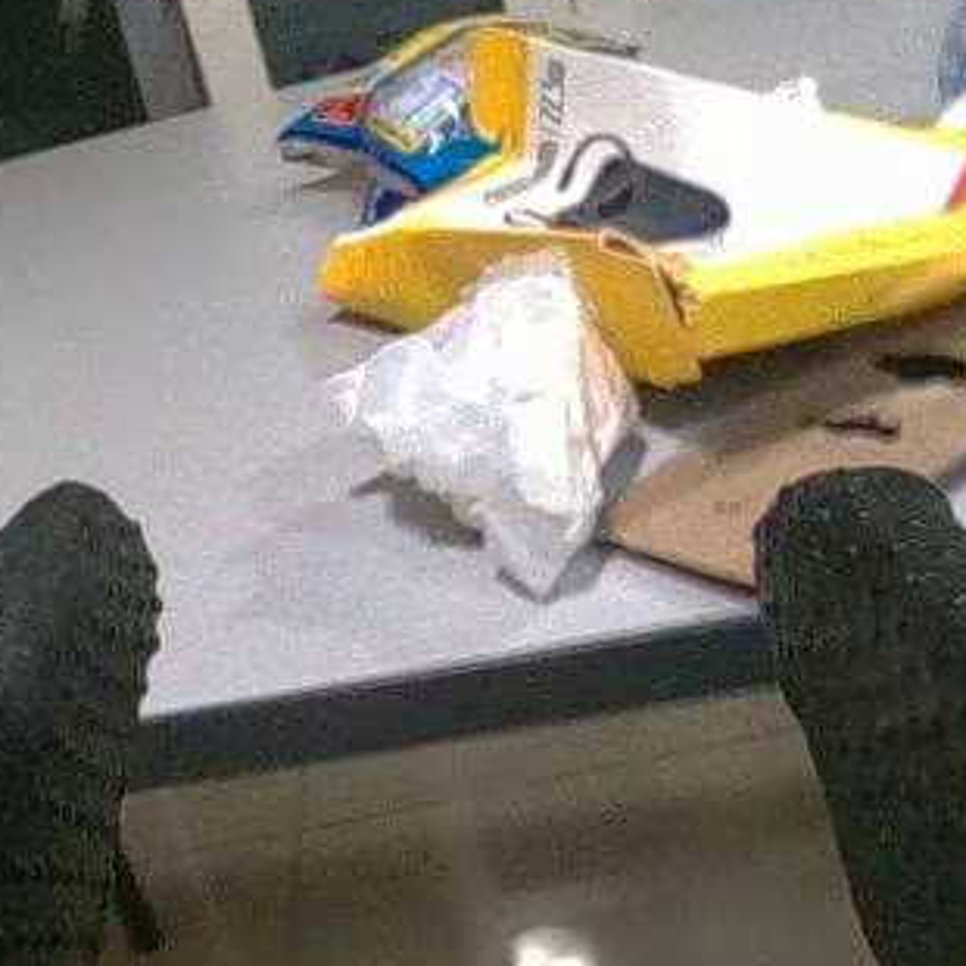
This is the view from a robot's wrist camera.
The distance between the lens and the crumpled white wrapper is 25.1 centimeters.
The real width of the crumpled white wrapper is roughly 4.6 centimeters.
